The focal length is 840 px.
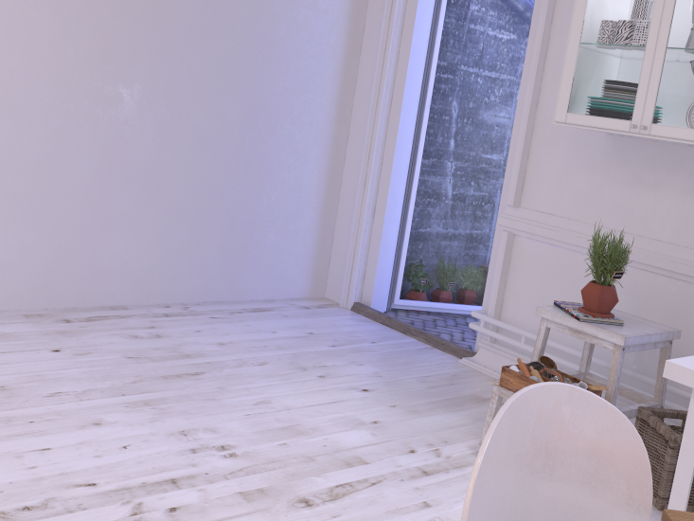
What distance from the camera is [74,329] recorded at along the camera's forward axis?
3.88m

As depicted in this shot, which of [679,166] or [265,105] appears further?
[265,105]

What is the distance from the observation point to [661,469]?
113 inches

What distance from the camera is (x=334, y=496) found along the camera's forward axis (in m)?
2.62

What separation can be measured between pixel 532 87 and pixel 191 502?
245cm

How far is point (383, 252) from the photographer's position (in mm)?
4897

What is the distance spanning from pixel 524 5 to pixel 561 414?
4102 mm

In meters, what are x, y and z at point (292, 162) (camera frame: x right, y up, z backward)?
(-0.31, 0.56, -4.81)

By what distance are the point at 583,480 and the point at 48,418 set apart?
7.02 ft

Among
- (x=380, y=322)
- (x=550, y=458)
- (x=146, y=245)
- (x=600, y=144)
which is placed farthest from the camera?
(x=380, y=322)

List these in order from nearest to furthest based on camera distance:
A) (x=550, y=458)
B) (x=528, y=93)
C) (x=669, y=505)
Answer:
(x=550, y=458) < (x=669, y=505) < (x=528, y=93)

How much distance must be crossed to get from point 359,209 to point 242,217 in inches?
26.9

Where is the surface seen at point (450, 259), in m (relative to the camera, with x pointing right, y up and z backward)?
(0.63, 0.01, -5.09)

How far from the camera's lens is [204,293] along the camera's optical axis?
465 cm

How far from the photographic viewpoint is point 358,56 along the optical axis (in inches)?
194

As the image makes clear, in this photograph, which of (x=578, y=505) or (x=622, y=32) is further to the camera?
(x=622, y=32)

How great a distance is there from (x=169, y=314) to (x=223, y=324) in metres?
0.29

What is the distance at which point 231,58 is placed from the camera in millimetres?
4407

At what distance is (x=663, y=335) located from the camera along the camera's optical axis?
309 centimetres

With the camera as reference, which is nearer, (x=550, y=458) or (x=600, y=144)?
(x=550, y=458)

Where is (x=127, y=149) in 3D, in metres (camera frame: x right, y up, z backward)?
(-1.08, 0.55, -4.18)

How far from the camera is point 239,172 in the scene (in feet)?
15.1

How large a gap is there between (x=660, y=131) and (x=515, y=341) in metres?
1.33
